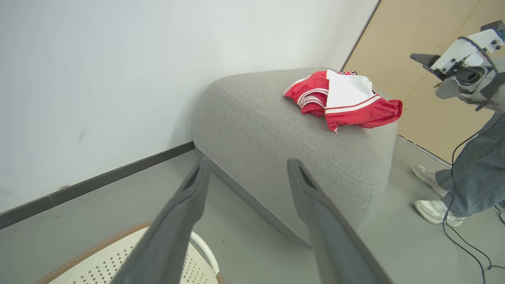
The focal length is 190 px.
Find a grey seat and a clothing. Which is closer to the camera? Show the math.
Grey seat: pixel (253, 131), depth ≈ 47.6 cm
Clothing: pixel (333, 95), depth ≈ 43.1 cm
Comparison: 43.1 < 47.6
Answer: clothing
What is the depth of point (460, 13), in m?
1.113
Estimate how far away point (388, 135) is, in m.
0.562
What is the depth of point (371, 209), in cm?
39.7
